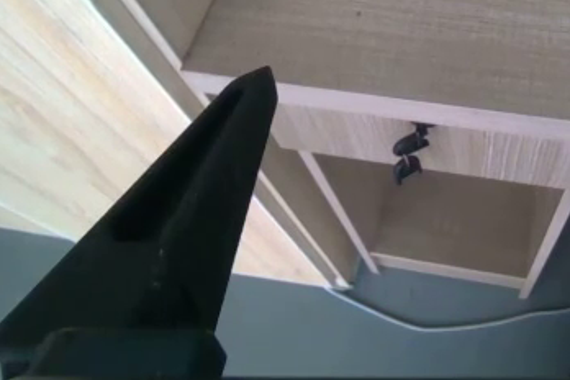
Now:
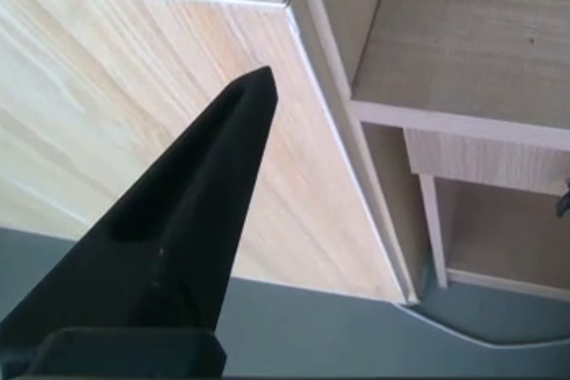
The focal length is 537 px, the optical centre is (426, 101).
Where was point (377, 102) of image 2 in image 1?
[207, 72]
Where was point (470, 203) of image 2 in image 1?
[398, 190]
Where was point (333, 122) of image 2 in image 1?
[165, 91]
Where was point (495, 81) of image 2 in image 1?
[317, 51]
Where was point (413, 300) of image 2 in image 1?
[343, 285]
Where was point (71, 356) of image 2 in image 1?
on the gripper
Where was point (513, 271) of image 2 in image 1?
[436, 254]
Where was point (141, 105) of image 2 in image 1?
out of view
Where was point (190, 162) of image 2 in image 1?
on the gripper
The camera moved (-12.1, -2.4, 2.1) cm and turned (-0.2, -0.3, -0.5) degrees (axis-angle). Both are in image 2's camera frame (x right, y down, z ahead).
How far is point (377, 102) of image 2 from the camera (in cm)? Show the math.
Same point in image 1: (207, 72)
Lens distortion: small
Corrected for the turn = (207, 72) rotated by (0.2, 0.3, 0.5) degrees = (210, 68)
Disparity in x = 210 - 377 = -167 px
Pixels from centre = 210 - 426 = -216 px
Depth = (focal length · move right - pixels from centre · move ahead) / disparity = (537 · (-12.1) - (-216) · 2.1) / (-167) = (-6497.7 - (-453.6)) / (-167) = -6044.1 / (-167) = 36.2 cm
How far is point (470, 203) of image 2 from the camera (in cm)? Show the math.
Same point in image 1: (398, 190)
Lens distortion: small
Corrected for the turn = (398, 190) rotated by (0.2, 0.3, 0.5) degrees = (400, 188)
Disparity in x = 400 - 470 = -70 px
Pixels from centre = 400 - 426 = -26 px
Depth = (focal length · move right - pixels from centre · move ahead) / disparity = (537 · (-12.1) - (-26) · 2.1) / (-70) = (-6497.7 - (-54.6)) / (-70) = -6443.1 / (-70) = 92.0 cm
